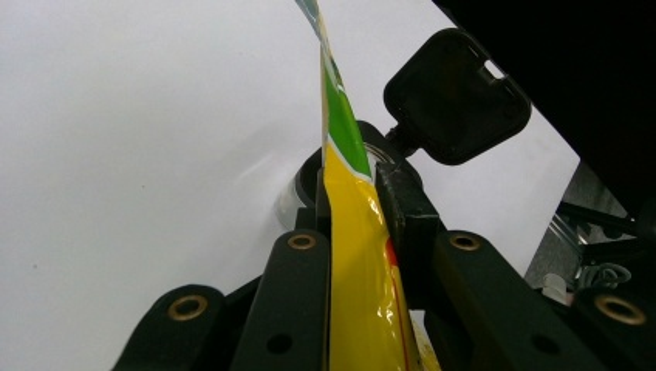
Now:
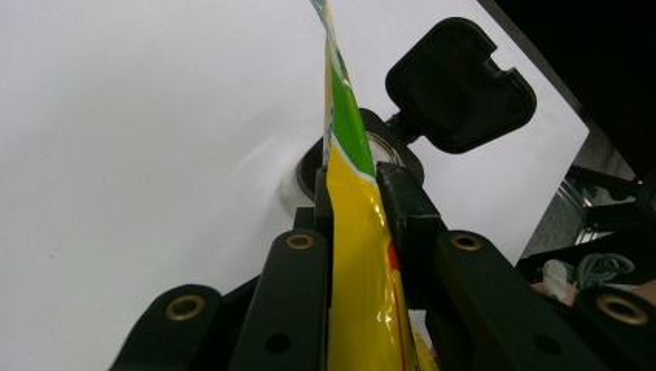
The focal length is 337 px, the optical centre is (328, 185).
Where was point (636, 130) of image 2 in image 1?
[623, 168]
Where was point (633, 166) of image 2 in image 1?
[625, 202]
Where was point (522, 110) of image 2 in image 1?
[517, 117]
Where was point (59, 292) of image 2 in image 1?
[40, 305]
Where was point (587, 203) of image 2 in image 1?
[582, 241]
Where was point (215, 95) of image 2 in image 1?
[216, 111]
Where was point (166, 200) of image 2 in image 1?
[161, 211]
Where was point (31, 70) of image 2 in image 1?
[37, 81]
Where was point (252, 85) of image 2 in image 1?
[253, 104]
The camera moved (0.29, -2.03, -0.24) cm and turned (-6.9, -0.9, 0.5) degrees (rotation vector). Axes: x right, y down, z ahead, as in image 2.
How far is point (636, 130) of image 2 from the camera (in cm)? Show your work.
In image 1: (623, 168)
Lens distortion: small
Without the rotation = (623, 168) rotated by (6.9, 0.9, -0.5) degrees = (636, 124)
Disparity in y = 124 - 130 = -6 px, too small to triangulate
Estimated depth ≈ 116.3 cm
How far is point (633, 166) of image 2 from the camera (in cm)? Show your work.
In image 1: (625, 202)
Lens distortion: small
Without the rotation = (625, 202) rotated by (6.9, 0.9, -0.5) degrees = (635, 159)
Disparity in y = 159 - 166 = -7 px, too small to triangulate
Estimated depth ≈ 128.0 cm
